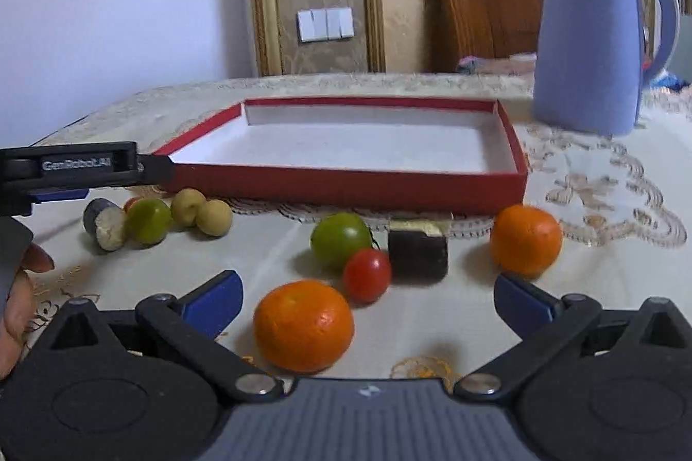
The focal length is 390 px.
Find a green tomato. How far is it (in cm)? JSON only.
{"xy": [343, 234], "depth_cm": 21.0}
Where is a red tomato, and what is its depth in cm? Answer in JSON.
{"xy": [366, 276], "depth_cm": 18.8}
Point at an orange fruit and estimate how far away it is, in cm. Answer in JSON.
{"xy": [303, 322], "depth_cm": 14.4}
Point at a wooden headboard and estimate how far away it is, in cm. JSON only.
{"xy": [488, 11], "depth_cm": 129.3}
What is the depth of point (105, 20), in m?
0.823
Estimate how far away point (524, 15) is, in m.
1.389
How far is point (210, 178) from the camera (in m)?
0.295
